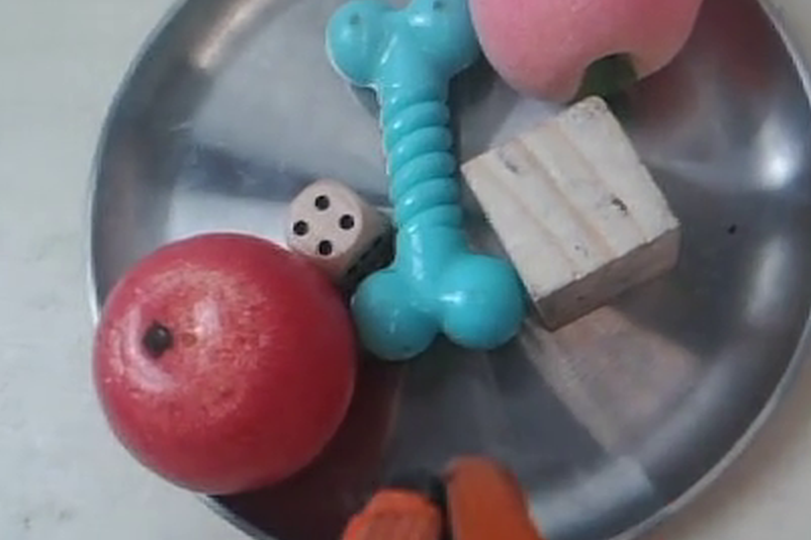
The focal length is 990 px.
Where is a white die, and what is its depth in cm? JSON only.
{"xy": [332, 219], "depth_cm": 33.1}
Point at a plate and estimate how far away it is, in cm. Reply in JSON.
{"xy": [229, 96], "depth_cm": 38.6}
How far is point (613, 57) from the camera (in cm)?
31.9
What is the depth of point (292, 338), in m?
0.290
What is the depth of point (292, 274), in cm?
30.4
